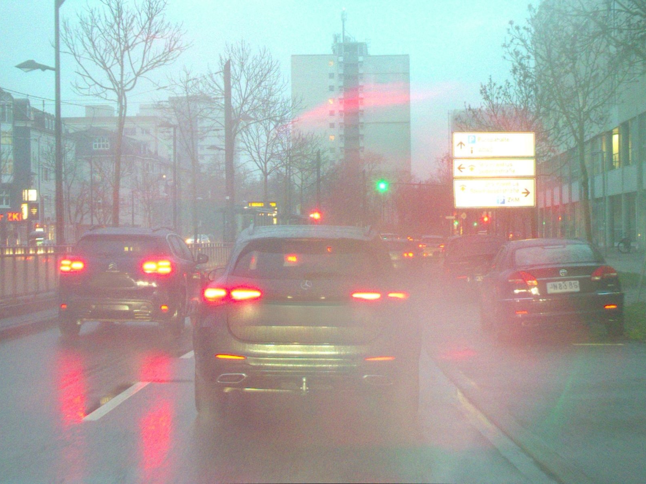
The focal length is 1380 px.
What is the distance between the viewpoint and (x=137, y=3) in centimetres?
3465

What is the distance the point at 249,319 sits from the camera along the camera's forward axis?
10.5 meters

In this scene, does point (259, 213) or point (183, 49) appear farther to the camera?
point (183, 49)

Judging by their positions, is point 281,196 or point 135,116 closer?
point 281,196

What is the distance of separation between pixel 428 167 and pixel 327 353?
36247 millimetres

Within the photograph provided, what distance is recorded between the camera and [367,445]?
10.4 meters

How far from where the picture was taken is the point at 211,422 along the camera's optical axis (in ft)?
34.1

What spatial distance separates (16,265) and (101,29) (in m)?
11.9

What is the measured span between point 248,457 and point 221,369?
2.23 feet

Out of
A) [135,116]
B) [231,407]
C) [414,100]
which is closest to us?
[231,407]

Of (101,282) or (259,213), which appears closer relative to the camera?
(259,213)

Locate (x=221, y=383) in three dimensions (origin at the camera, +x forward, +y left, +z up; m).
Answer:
(10.38, 0.76, -1.06)

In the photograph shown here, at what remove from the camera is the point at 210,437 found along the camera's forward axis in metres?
10.4

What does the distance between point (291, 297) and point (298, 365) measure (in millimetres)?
511

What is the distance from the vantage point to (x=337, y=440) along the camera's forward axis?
10.4 metres

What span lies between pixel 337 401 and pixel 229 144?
210 centimetres

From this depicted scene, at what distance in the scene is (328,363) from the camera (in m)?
10.4

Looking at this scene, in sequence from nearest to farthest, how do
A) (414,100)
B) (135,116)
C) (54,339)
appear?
(54,339) → (135,116) → (414,100)

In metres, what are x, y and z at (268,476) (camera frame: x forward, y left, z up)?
(10.36, 0.41, -1.75)

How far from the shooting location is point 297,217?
10.5 meters

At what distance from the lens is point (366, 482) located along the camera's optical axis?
408 inches

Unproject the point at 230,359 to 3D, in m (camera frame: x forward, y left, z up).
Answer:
(10.43, 0.70, -0.89)

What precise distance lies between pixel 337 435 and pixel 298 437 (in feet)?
0.98
